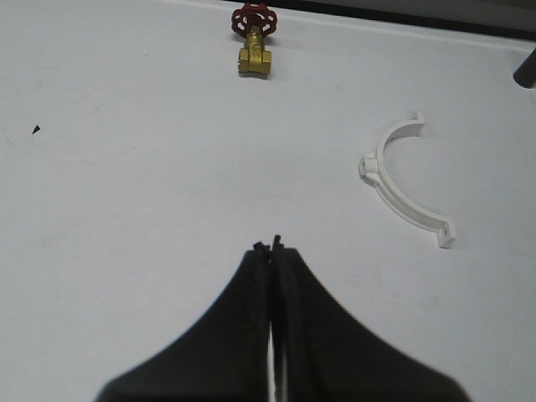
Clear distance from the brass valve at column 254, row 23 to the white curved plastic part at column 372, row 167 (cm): 13.9 cm
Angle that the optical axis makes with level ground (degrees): 58°
